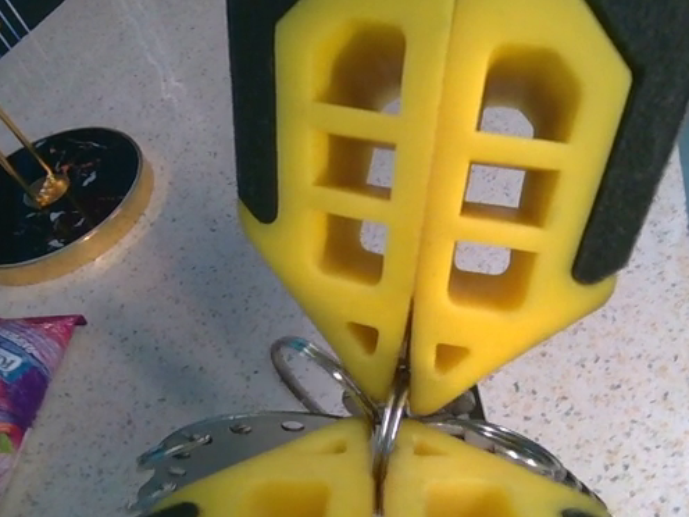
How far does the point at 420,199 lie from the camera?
0.065 m

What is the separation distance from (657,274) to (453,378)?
28.7 centimetres

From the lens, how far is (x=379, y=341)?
0.078m

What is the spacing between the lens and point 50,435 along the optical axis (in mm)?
322

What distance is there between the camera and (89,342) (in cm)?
35.9

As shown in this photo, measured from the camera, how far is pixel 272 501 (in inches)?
2.93

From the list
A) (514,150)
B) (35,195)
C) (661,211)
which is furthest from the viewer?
(35,195)

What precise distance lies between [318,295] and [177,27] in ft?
2.054

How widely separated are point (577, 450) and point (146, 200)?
34.8cm

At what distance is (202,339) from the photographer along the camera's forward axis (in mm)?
344

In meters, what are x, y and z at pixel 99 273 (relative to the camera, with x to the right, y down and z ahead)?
(-0.175, 0.010, 0.396)

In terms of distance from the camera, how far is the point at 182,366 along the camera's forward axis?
33.4 cm

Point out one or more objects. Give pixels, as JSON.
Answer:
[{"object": "keyring", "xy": [306, 342]}]

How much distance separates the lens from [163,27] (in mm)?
619

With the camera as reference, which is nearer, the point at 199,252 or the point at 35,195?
the point at 199,252

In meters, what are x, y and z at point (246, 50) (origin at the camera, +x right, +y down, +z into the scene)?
(-0.012, -0.025, 0.064)

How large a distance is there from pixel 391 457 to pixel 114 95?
1.826 ft

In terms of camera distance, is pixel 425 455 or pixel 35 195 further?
pixel 35 195
